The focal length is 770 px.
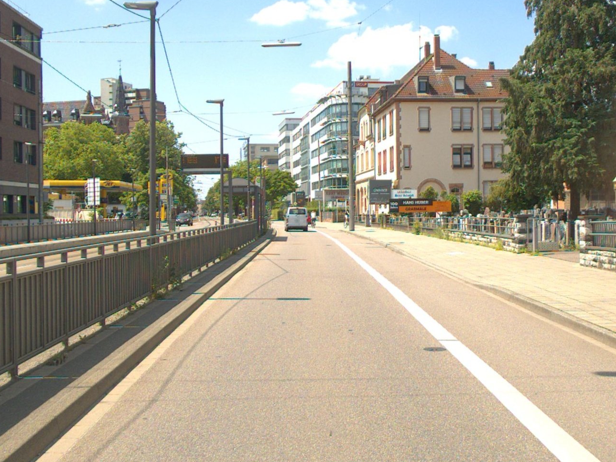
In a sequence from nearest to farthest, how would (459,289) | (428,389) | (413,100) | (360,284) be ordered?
(428,389) → (459,289) → (360,284) → (413,100)

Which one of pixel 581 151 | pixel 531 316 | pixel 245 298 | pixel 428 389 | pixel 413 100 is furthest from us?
pixel 413 100

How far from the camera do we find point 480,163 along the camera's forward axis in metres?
72.3

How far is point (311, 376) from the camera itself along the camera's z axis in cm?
702

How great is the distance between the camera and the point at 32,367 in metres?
6.66

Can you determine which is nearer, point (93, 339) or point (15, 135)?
point (93, 339)

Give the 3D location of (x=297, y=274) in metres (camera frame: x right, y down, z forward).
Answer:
(-0.24, 1.04, 19.36)

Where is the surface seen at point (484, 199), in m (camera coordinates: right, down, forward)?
(16.76, -2.80, 72.54)

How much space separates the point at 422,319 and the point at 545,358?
9.72 ft

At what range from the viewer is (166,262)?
531 inches

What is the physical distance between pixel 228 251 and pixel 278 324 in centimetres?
1403

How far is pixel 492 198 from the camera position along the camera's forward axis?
2316 inches

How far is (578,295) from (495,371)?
633cm

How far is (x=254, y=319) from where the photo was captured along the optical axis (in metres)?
10.7

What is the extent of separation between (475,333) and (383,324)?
1.31 meters

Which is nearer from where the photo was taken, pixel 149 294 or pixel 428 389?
pixel 428 389

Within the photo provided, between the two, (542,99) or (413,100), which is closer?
(542,99)

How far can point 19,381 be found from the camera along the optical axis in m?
6.17

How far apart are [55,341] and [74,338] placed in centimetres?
73

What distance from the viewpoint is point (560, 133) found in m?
31.7

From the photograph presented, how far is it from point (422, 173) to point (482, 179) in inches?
228

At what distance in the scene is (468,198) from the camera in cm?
5978

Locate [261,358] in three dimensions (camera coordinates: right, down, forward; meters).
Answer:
(-0.48, 1.24, 7.94)
